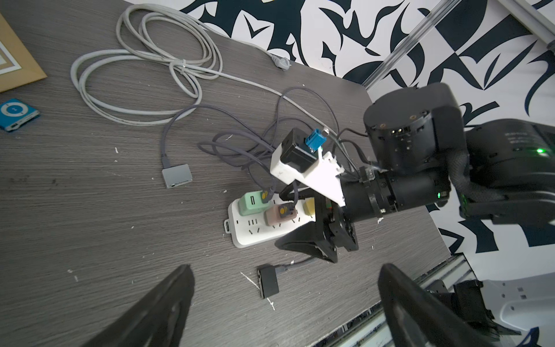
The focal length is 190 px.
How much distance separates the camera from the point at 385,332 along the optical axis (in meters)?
0.387

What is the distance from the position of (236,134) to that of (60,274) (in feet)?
1.024

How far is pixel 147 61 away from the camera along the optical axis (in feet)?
1.285

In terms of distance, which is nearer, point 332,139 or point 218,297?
point 218,297

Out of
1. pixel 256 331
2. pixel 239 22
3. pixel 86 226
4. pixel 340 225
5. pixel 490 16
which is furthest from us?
pixel 490 16

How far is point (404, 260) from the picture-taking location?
1.683ft

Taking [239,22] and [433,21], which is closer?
[239,22]

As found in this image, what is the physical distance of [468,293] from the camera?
1.298ft

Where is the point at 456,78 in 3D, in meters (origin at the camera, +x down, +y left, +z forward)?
(-0.289, -0.605, 0.673)

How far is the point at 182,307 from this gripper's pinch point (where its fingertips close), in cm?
4.7

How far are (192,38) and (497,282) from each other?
2.659 ft

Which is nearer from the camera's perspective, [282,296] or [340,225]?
[340,225]

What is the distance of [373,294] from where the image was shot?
418mm

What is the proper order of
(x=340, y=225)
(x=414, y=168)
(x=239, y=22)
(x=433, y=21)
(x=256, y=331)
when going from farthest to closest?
(x=433, y=21) → (x=239, y=22) → (x=256, y=331) → (x=340, y=225) → (x=414, y=168)

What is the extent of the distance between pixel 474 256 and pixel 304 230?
781 mm

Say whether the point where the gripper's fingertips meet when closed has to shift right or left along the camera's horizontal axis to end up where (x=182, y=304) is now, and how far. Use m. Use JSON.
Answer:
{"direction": "left", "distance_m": 0.046}

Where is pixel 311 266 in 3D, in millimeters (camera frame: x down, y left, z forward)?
(181, -56, 378)

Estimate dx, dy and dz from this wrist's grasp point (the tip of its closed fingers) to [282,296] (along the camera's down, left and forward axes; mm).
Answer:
(154, 0, 233)

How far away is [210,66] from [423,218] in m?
0.776

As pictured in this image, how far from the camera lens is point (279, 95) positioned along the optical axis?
1.836ft

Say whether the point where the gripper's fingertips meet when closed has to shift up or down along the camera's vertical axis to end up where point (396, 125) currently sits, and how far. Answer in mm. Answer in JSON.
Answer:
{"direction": "up", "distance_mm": 82}

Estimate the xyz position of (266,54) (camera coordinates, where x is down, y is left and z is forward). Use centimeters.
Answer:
(-34.0, 5.1, 62.6)

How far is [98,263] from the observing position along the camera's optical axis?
239mm

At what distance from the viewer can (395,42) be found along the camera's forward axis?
805 millimetres

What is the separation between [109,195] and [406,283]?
353 millimetres

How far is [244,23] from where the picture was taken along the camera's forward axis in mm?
567

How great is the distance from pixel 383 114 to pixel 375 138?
0.020m
